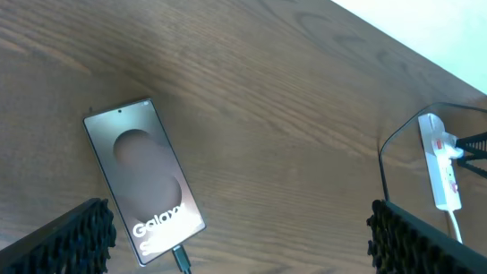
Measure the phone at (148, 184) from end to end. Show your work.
Actual span ≈ 15.9 cm
Endpoints: (117, 108), (173, 246)
Span in pixels = sqrt((173 - 117)^2 + (246 - 108)^2) = 149 px
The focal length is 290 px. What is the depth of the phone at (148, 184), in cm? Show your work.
Depth = focal length * actual span / span in pixels = 290 * 15.9 / 149 = 30.9 cm
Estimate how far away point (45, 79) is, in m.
0.297
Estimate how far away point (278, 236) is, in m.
0.377
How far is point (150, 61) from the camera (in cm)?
36.7
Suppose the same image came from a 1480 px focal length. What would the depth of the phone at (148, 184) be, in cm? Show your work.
Depth = focal length * actual span / span in pixels = 1480 * 15.9 / 149 = 157.9 cm
